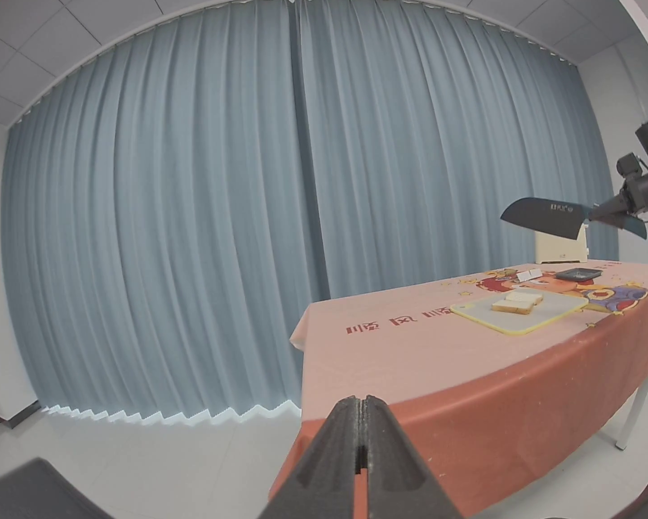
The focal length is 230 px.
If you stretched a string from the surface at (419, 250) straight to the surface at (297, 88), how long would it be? They're about 1.21 m apart.
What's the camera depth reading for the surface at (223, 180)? It's about 1.22 m away.
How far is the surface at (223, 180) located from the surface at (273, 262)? 0.53 m or so.
